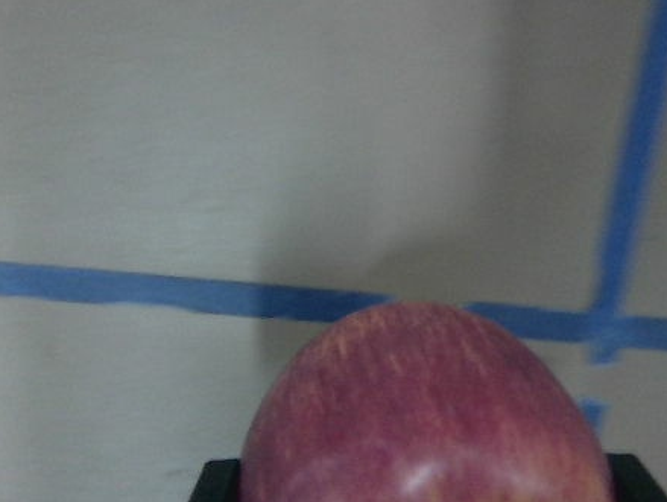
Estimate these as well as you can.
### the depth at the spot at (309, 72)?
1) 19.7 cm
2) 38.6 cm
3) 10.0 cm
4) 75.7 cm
1) 19.7 cm

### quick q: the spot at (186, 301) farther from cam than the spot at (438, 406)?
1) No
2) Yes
2) Yes

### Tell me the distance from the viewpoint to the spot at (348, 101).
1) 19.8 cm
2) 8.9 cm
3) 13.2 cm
1) 19.8 cm

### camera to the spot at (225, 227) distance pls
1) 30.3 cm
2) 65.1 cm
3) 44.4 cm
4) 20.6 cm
4) 20.6 cm

